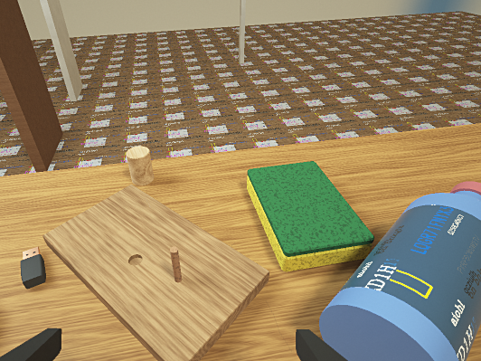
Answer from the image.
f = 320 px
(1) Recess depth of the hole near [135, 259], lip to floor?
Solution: 4 mm
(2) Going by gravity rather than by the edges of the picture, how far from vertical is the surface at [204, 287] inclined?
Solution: 90 degrees
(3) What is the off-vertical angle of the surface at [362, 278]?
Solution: 41 degrees
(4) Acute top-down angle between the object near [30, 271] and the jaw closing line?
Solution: 63 degrees
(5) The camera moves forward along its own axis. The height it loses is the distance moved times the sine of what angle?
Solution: 37 degrees
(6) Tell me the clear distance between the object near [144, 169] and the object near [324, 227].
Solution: 102 mm
